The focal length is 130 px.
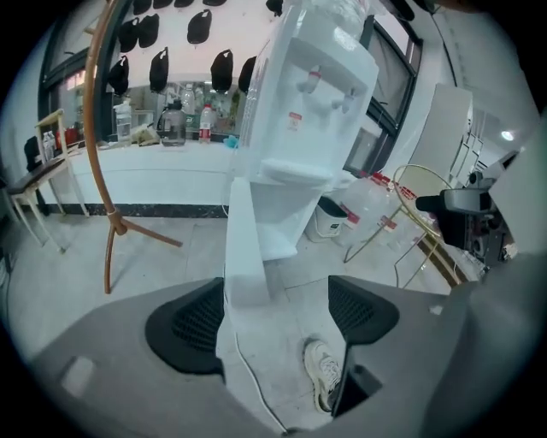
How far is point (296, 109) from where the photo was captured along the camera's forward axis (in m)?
0.259

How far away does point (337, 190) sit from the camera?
904 mm

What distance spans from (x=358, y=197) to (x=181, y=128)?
1.040m

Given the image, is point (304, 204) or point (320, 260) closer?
point (304, 204)

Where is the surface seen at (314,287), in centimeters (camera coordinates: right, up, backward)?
(18.6, -33.5, -55.9)

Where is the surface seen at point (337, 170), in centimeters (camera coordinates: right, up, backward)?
(19.7, 14.7, -38.3)

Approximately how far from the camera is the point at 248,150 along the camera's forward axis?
0.907 feet

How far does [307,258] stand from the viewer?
689 millimetres

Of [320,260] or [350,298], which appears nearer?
[350,298]

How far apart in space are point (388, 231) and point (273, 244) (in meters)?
0.993

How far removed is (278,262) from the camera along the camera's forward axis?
2.051 ft

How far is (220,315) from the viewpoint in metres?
0.076

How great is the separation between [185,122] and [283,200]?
64.0 cm

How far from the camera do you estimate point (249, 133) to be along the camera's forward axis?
0.872ft

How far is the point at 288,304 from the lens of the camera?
469 mm

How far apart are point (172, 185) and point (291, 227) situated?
25.03 inches

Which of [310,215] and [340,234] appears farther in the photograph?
[340,234]
